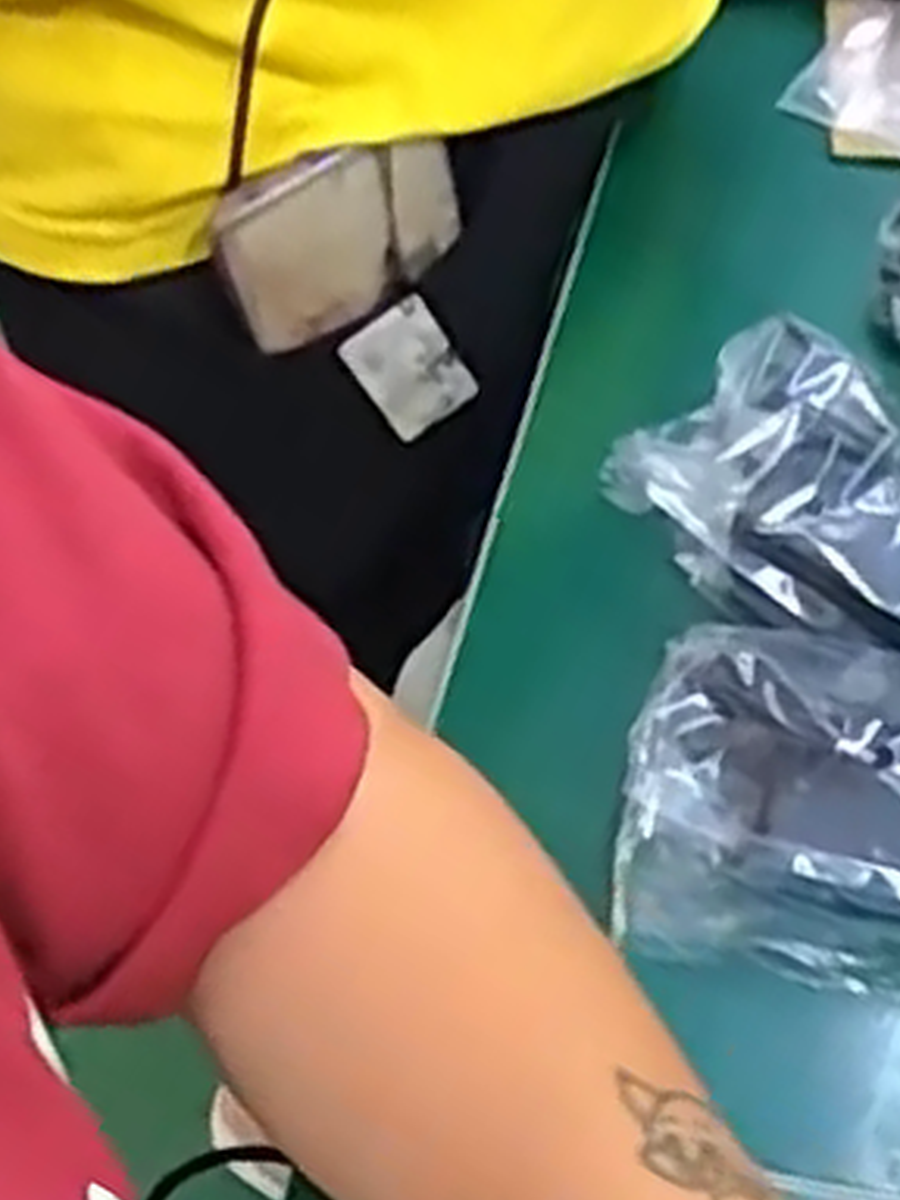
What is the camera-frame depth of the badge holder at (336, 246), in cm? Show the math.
Edge pixels: (226, 287), (457, 195)
True span across the line of sight ≈ 7.3 cm
Apparent span = √((457 − 226)² + (287 − 195)²) = 249 px
Focal length ≈ 1740 px
Distance = focal length × true span ÷ apparent span = 1740 × 7.3 ÷ 249 = 51.0 cm
